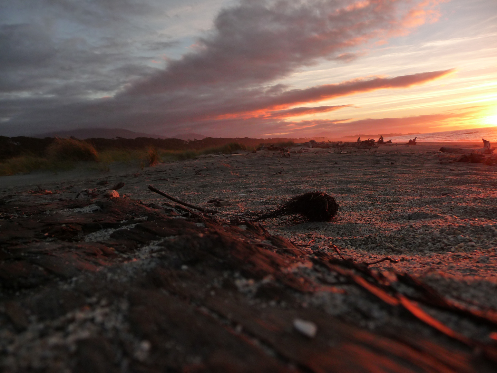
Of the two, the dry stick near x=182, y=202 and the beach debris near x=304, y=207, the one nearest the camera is the dry stick.
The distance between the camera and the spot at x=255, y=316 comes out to 0.405m.
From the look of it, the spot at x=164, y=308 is 0.418m from the camera.
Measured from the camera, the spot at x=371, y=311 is 0.410m away.
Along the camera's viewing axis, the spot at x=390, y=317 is 0.402m out.
